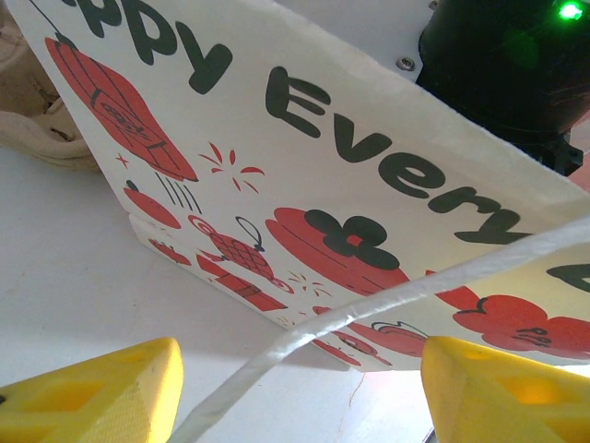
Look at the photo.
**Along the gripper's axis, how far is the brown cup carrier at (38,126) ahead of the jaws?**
Approx. 180 millimetres.

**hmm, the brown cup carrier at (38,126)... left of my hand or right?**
Left, I think.

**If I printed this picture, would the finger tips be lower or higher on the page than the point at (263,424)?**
In the picture, the finger tips appear higher than the point at (263,424).

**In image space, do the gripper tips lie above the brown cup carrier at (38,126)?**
No.

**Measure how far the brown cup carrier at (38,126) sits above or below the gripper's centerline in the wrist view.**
Should be 23 millimetres up.

